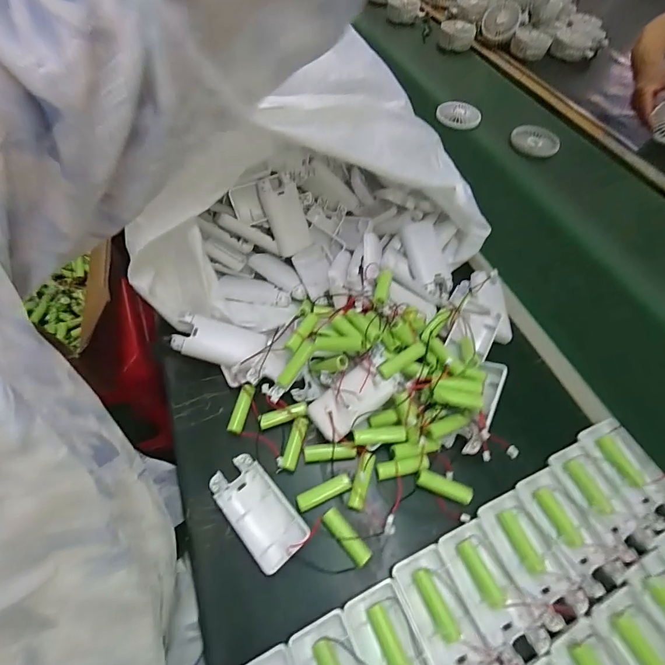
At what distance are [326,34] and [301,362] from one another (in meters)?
0.257

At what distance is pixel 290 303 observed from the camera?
44.0 centimetres

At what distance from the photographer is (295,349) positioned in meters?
0.367

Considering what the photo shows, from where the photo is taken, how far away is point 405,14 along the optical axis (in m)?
1.012

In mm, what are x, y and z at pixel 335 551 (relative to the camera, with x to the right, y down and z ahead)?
(3, 187, 316)

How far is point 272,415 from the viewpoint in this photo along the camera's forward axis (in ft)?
1.212

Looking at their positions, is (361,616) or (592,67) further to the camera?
(592,67)

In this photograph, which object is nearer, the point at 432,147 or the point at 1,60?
the point at 1,60

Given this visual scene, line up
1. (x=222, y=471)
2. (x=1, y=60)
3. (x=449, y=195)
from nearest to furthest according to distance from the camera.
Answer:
(x=1, y=60) → (x=222, y=471) → (x=449, y=195)

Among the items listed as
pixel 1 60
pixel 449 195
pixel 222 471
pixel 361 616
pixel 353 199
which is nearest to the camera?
pixel 1 60

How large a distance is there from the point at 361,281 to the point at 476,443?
0.649 ft

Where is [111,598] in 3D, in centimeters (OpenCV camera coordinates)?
(-10.4, 12.5, 17.5)

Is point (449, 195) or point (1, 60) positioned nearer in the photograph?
point (1, 60)

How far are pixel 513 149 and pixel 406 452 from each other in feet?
2.155

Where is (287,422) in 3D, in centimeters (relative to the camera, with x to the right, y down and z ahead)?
(-4.5, 9.0, 37.5)

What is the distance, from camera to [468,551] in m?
0.313

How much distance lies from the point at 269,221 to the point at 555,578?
0.455 meters

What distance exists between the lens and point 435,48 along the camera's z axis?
3.081 feet

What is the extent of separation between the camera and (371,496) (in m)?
0.347

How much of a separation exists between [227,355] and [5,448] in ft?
0.879

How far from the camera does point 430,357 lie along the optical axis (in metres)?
0.396

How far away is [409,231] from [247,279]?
0.211 m

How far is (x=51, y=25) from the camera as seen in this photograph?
14.4 cm
